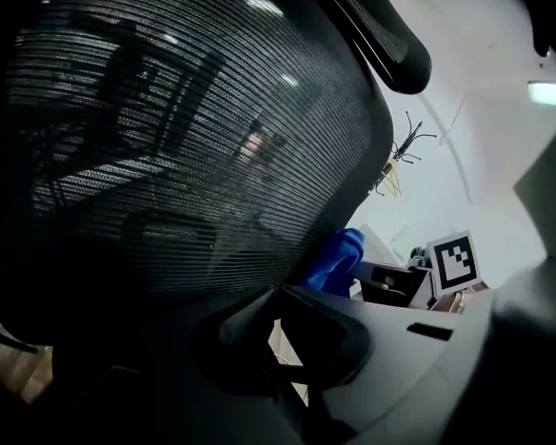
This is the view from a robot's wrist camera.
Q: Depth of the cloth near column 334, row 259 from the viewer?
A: 19.8 centimeters or so.
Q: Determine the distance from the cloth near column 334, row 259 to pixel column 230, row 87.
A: Straight line: 22.2 centimeters.
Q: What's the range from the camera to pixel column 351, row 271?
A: It's about 19.9 centimeters away.
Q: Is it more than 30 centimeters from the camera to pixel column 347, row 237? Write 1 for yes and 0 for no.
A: 0
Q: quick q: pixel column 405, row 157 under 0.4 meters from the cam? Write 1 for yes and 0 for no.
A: 0
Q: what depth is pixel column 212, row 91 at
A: The camera is 6.5 centimeters from pixel column 212, row 91.
